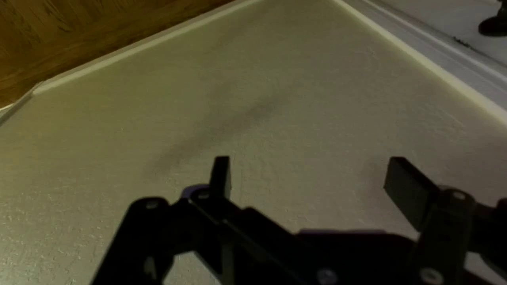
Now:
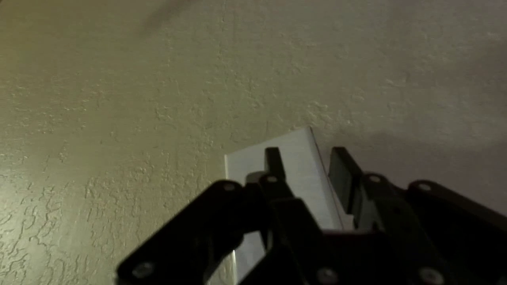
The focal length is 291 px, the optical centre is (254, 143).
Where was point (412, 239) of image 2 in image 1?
on the gripper
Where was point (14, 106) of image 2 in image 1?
[8, 234]
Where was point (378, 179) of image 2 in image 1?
on the gripper
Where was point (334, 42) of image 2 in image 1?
hidden
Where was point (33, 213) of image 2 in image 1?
out of view
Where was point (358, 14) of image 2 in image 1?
[361, 205]
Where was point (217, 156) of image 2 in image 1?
out of view
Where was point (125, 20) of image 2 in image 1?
[137, 155]
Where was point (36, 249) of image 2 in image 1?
out of view
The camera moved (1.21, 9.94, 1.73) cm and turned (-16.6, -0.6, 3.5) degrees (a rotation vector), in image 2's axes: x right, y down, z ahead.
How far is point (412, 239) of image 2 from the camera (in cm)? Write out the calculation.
Same point in image 1: it moves with the camera, so can't triangulate
Estimated depth ≈ 8.2 cm
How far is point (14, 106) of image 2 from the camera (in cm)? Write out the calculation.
Same point in image 1: (8, 234)
Lens distortion: small
Corrected for the turn = (8, 234) rotated by (16.6, 0.6, -3.5) degrees = (29, 160)
Shift in y = 160 − 106 = 54 px
Pixels from centre = 160 − 143 = 17 px
Depth = (focal length × move down − pixels from centre × move ahead) / shift = (291 × 9.94 − 17 × 1.73) / 54 = (2892.54 − 29.41) / 54 = 2863.13 / 54 = 53.0 cm
